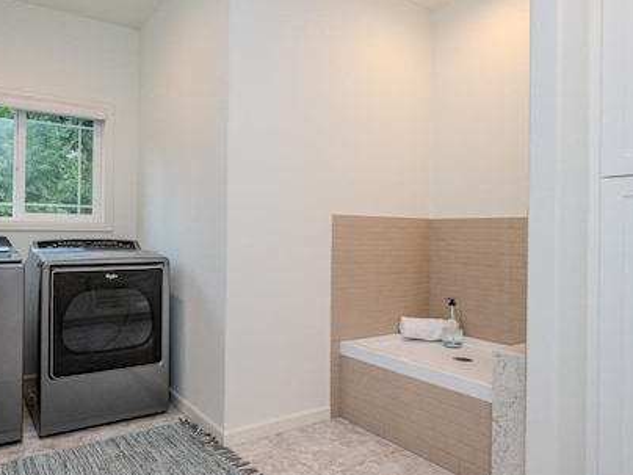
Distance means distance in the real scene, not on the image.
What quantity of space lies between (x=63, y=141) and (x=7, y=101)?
0.46 metres

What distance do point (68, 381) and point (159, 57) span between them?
2167 mm

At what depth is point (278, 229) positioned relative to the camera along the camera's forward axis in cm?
270

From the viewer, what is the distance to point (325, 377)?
2.90 meters

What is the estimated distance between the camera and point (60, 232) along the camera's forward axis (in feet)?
11.2

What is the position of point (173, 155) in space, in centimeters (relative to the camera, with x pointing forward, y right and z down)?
(312, -93, -52)

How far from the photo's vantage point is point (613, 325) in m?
1.89

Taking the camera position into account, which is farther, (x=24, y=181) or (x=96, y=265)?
(x=24, y=181)

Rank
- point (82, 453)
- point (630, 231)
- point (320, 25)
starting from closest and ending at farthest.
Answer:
1. point (630, 231)
2. point (82, 453)
3. point (320, 25)

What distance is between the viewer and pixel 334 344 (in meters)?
2.93

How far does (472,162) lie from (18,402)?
2901mm

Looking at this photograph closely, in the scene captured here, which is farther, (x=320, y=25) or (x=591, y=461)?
(x=320, y=25)

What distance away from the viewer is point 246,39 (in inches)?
101

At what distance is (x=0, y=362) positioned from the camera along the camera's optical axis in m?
2.33

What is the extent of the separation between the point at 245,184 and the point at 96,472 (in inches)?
59.8

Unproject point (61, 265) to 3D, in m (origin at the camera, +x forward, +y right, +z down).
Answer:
(2.56, -1.36, 0.15)

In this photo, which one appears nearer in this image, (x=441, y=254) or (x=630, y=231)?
(x=630, y=231)

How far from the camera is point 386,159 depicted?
10.4 feet

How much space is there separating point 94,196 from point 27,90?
0.85 metres

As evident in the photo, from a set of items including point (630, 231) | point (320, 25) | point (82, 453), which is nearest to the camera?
point (630, 231)

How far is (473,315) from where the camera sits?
3.14 metres

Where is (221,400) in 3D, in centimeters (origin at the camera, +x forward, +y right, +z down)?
(256, -50, 84)

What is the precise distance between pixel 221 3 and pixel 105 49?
144 cm
